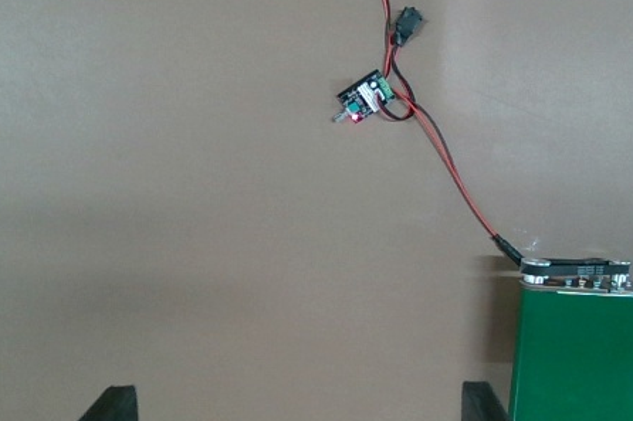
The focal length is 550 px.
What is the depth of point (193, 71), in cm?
55.7
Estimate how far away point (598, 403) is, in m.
0.532
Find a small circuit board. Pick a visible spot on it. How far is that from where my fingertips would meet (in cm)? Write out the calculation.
Where the fingertips would meet: pixel (303, 396), depth ≈ 16.4 cm
Small circuit board: pixel (369, 94), depth ≈ 55.6 cm
Ahead = object depth − fingertip depth = 55.6 − 16.4 = 39.2 cm
Right of the fingertips ≈ 4.2 cm
Down from the fingertips ≈ -15.8 cm
Distance = √(ahead² + right² + down²) = √(39.2² + 4.2² + (-15.8)²) = 42.5 cm
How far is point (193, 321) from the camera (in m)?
0.579
